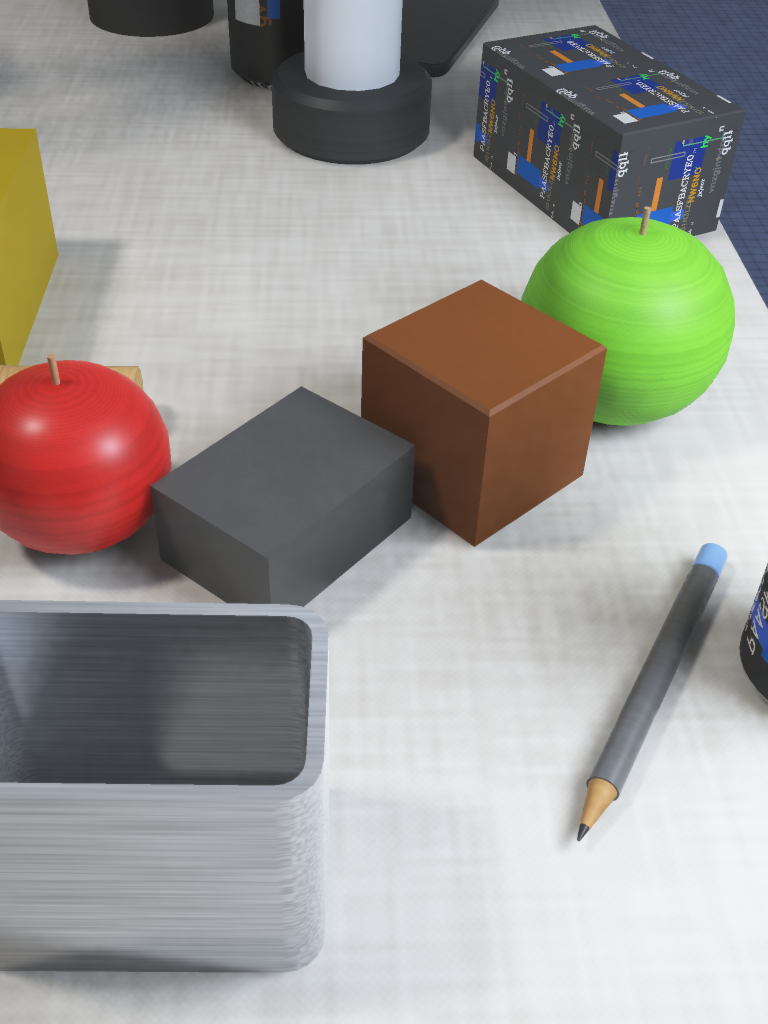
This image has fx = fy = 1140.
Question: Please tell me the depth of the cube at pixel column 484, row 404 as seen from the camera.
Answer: 36.2 cm

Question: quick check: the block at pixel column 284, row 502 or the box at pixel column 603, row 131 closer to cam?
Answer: The block

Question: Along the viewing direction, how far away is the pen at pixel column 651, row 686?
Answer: 34.2 cm

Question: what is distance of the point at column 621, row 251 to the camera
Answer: 41.0 cm

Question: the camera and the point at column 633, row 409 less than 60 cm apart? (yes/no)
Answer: Yes

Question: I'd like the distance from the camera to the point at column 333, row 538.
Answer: 37.1 cm

